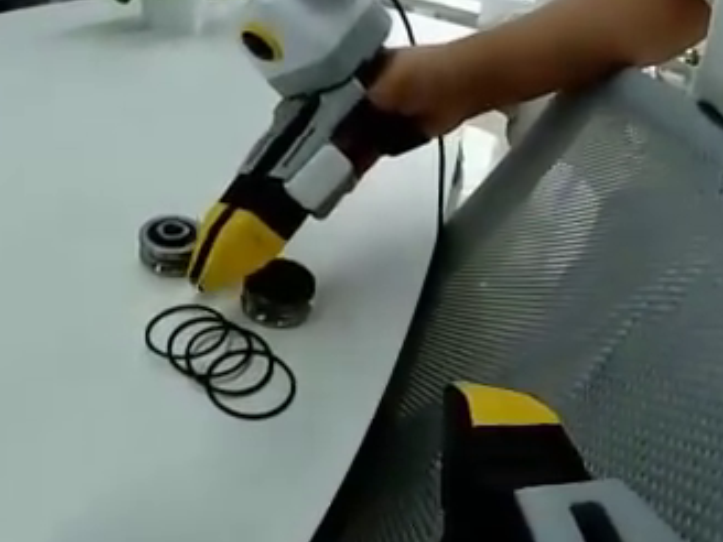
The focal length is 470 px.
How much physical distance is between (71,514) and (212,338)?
121 millimetres

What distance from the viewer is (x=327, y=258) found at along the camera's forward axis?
0.320m

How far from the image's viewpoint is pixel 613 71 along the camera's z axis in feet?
0.946

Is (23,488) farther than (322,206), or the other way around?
(322,206)

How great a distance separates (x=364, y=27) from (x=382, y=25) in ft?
0.048

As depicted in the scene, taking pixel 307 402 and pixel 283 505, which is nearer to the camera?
pixel 283 505

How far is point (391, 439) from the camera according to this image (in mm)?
237

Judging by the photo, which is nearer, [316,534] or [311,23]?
[316,534]

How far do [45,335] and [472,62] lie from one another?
0.984ft

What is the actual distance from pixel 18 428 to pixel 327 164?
0.193 m

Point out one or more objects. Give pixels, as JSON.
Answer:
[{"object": "mesh chair", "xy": [607, 285]}]

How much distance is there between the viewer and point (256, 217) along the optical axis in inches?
8.93

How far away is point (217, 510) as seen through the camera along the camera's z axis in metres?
0.169

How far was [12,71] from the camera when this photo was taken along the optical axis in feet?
1.570

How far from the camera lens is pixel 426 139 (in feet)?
0.987

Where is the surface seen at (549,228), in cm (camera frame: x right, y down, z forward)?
(12.0, -2.1, 27.6)

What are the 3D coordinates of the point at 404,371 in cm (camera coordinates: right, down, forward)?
(2.9, 6.2, 28.8)

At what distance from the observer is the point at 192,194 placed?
13.39 inches
